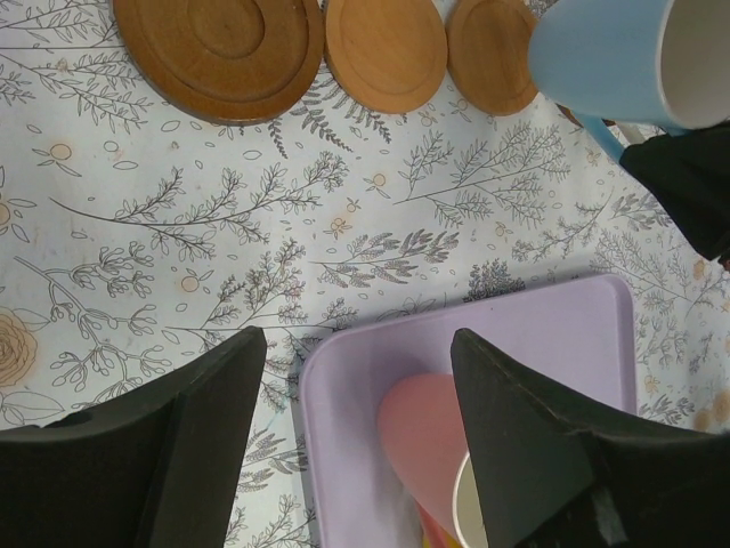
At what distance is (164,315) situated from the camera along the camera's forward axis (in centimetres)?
24.2

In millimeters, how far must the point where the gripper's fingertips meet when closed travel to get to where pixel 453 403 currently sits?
112

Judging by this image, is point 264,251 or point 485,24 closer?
point 264,251

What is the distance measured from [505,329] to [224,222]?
0.722ft

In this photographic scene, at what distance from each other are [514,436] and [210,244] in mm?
206

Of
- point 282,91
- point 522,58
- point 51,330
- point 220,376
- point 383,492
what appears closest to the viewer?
point 220,376

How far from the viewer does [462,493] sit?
21.7 centimetres

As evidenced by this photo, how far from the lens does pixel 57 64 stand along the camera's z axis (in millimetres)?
215

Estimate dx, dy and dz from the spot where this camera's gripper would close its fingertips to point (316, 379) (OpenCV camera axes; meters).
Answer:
(-0.029, 0.044, 0.130)

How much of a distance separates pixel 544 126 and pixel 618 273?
0.153 m

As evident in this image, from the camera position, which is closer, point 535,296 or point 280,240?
point 280,240

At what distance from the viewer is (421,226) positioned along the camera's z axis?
0.307 m

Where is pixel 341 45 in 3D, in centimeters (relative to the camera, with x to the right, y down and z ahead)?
(-1.6, -14.3, 26.8)

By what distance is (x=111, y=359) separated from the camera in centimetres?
23.2

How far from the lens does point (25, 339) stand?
8.50 inches

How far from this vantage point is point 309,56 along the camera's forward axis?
10.09 inches

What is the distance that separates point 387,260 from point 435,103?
0.115 metres

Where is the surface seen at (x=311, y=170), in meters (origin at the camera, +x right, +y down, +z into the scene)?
(-0.034, -0.067, 0.272)

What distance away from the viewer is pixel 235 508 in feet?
0.867

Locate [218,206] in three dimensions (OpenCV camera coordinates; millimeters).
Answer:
(-85, -42, 250)

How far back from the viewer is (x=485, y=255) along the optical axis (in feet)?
1.091

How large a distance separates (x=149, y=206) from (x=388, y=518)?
0.254 metres

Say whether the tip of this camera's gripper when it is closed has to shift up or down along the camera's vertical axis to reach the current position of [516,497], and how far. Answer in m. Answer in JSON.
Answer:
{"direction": "down", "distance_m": 0.025}

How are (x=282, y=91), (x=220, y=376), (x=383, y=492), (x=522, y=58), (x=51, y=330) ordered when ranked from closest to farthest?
1. (x=220, y=376)
2. (x=51, y=330)
3. (x=282, y=91)
4. (x=383, y=492)
5. (x=522, y=58)

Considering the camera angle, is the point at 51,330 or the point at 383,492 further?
the point at 383,492

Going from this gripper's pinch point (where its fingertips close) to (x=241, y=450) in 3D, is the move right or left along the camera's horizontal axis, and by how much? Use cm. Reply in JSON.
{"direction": "left", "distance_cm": 3.1}
